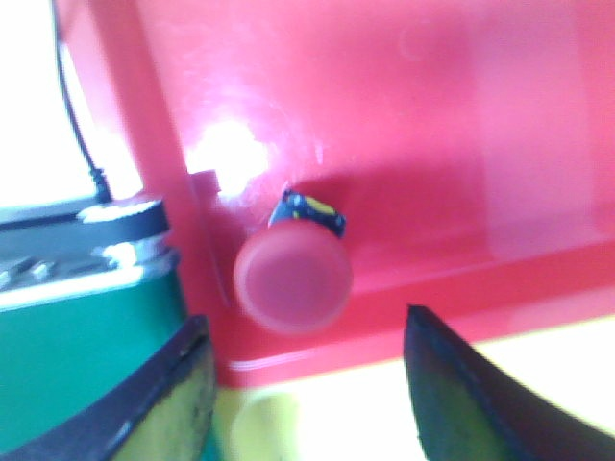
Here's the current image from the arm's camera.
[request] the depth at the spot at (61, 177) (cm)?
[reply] 21 cm
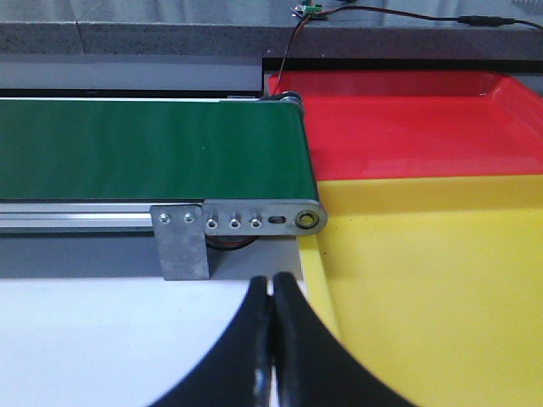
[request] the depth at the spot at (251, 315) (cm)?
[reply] 9 cm
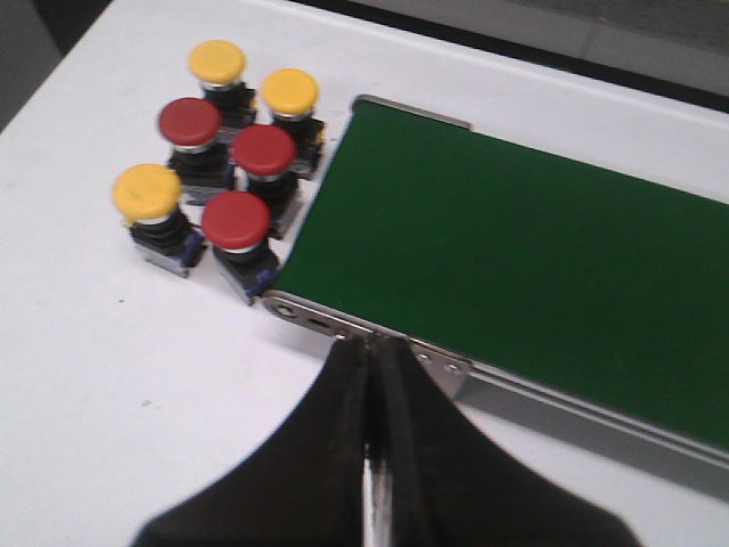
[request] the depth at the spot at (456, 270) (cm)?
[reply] 31 cm
